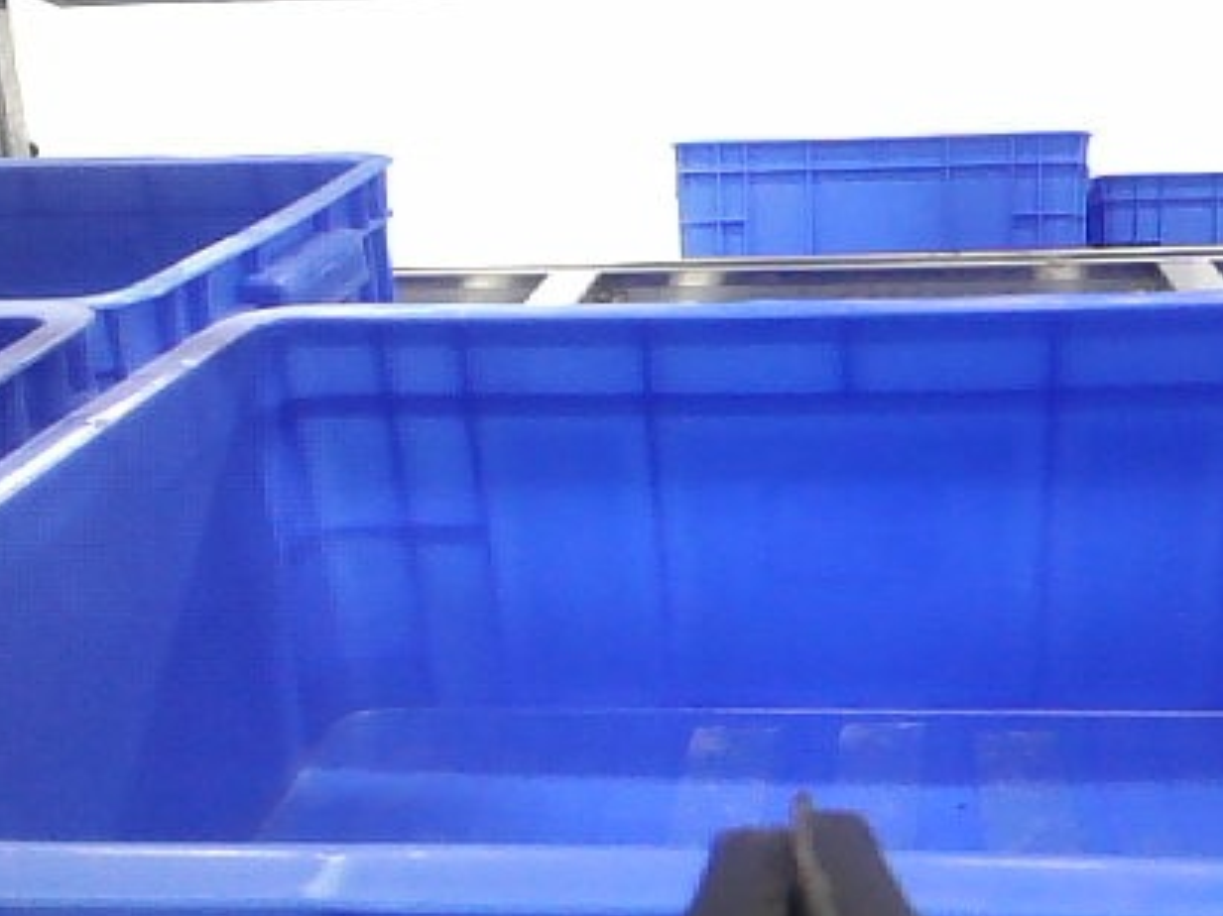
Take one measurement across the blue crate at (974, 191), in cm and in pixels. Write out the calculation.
Real span ≈ 42.2 cm
Opposite edges: (679, 200), (1084, 190)
Span in the image = sqrt((1084 - 679)^2 + (200 - 190)^2) = 405 px
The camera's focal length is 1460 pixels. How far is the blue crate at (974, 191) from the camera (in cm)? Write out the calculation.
Depth = focal length * real span / span in the image = 1460 * 42.2 / 405 = 152.1 cm
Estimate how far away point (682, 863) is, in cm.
22.0
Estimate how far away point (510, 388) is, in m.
0.513
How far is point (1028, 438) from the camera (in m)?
0.506
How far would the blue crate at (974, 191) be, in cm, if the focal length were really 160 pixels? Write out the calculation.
Depth = focal length * real span / span in the image = 160 * 42.2 / 405 = 16.7 cm
